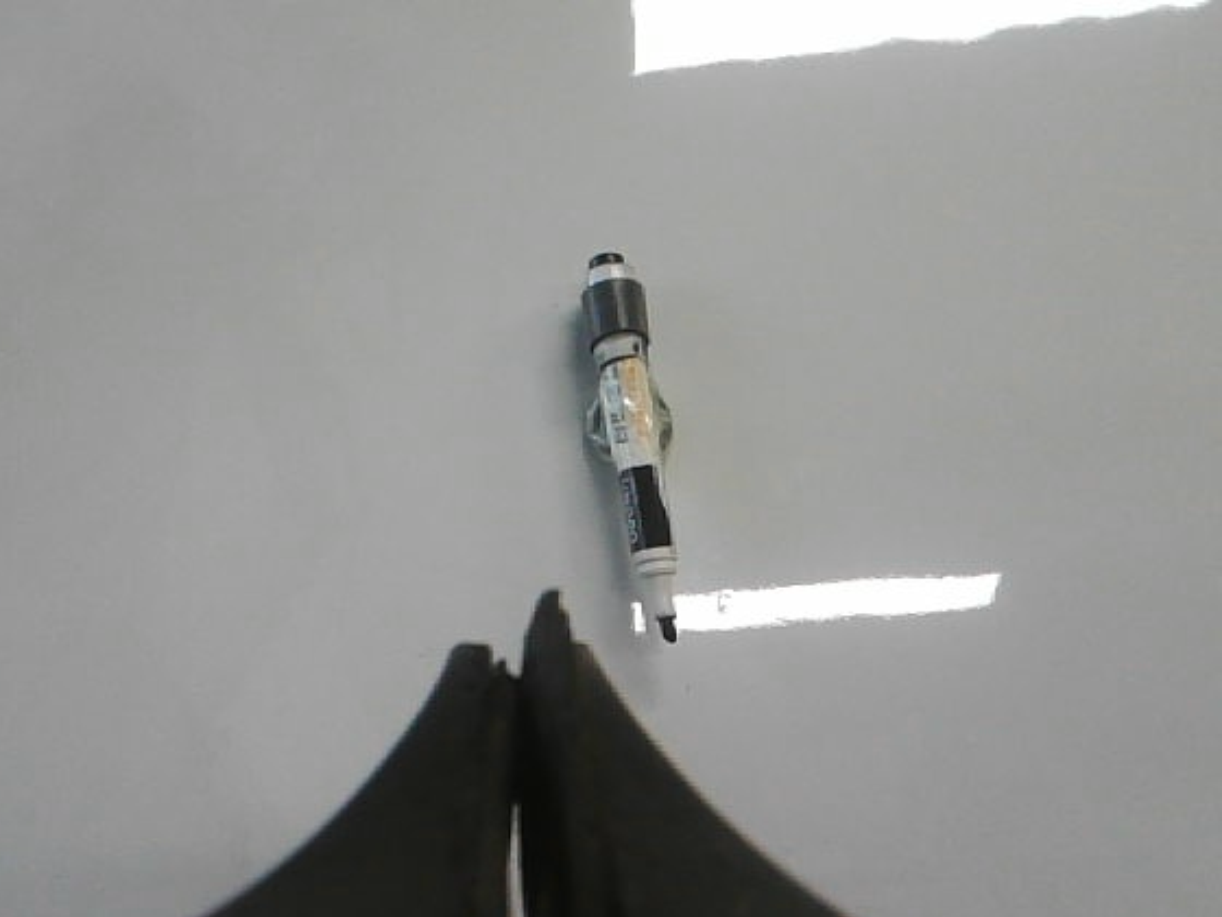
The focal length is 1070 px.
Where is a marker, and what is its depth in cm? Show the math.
Location: (614, 300)
Edge pixels: (604, 253), (672, 640)
Apparent size = sqrt((672 - 604)^2 + (640 - 253)^2) = 393 px
True size ≈ 13.1 cm
Distance = focal length * true size / apparent size = 1070 * 13.1 / 393 = 35.7 cm
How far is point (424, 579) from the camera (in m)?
0.37
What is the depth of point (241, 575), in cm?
37.0
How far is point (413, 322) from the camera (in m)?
0.39
